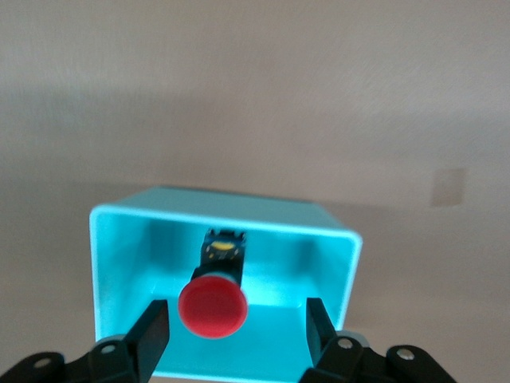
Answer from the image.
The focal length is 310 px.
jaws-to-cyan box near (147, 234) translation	Left 7cm, then up 3cm, then forward 7cm.
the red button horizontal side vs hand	Left.
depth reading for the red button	17cm.
